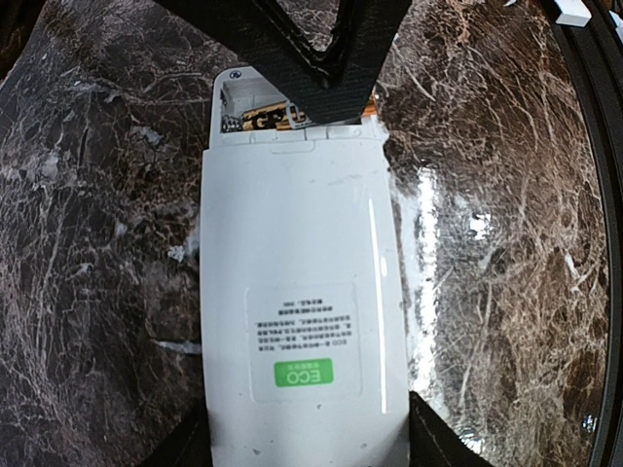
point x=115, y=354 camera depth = 9.9 centimeters
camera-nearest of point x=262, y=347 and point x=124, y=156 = point x=262, y=347
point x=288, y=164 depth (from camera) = 9.3 centimeters
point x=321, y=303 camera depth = 8.4 centimeters
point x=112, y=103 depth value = 11.9 centimeters
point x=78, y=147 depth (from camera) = 11.5 centimeters
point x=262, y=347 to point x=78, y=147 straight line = 11.2 centimeters
